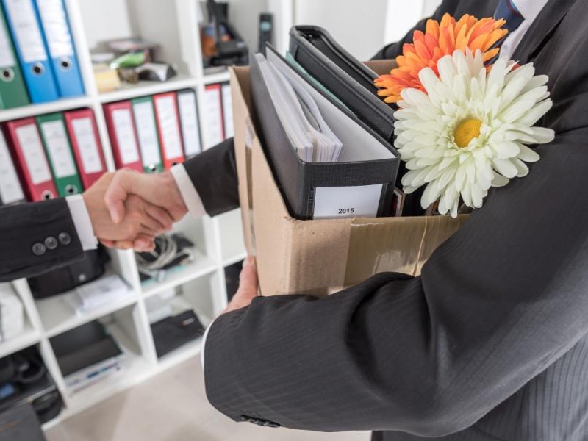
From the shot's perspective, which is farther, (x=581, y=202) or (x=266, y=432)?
(x=266, y=432)

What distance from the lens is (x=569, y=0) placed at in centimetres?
43

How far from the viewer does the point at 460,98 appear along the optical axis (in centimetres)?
40

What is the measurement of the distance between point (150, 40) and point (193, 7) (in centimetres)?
37

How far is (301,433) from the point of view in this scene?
1.59 m

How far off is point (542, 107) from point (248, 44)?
1.62 metres

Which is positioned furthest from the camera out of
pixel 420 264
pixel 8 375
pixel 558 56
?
pixel 8 375

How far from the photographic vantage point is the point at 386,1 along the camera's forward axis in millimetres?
1428

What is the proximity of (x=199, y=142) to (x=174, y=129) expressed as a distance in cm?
11

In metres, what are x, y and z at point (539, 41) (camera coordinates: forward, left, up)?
(0.45, -0.26, 0.19)

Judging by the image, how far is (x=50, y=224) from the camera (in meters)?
0.84

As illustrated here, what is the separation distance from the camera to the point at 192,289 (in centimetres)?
220

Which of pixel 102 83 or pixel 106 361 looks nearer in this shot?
pixel 102 83

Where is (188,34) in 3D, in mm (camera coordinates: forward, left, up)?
(1443, 351, 619)

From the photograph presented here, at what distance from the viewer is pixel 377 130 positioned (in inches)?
19.7

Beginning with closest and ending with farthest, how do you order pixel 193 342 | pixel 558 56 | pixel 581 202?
pixel 581 202, pixel 558 56, pixel 193 342

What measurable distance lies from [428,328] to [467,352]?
36 millimetres

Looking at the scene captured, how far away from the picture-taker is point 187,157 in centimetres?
163

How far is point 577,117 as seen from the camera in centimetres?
33

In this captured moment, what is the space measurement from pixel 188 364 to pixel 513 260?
1.83m

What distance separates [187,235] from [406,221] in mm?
1706

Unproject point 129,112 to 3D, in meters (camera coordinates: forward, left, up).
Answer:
(1.44, 0.54, 0.36)
